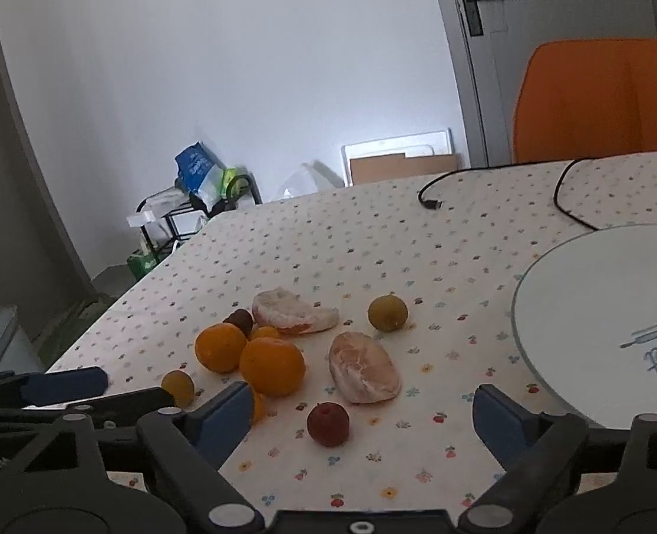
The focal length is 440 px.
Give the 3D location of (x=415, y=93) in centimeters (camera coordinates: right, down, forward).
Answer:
(33.7, -69.4, 163.4)

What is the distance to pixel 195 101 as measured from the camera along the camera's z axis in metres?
1.95

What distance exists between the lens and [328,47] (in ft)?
5.40

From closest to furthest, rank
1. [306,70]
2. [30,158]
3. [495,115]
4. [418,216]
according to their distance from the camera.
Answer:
[418,216], [495,115], [306,70], [30,158]

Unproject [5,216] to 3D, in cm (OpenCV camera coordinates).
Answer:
(-193.9, -32.1, 209.7)

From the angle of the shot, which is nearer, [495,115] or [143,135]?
[495,115]

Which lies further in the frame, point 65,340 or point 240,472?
point 65,340

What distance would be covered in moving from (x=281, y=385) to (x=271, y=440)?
36mm

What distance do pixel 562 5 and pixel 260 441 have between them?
1720mm

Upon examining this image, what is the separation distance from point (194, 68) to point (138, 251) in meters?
1.04

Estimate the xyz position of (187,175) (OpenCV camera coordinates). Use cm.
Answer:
(-64.0, -41.1, 188.9)

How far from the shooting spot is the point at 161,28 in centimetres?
178.9

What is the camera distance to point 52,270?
239.0 cm

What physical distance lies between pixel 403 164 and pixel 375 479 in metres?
1.64

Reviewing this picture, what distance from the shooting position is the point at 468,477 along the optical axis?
18.9cm

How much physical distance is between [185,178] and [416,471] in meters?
1.89

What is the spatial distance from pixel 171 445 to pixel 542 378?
0.17 m

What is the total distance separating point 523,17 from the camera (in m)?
1.33

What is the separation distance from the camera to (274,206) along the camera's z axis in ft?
2.15

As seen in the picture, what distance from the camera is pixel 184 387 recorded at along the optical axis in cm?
29.6

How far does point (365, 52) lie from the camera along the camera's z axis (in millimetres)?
1608

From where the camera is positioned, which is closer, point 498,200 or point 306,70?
point 498,200

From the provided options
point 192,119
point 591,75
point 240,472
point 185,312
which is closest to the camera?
point 240,472
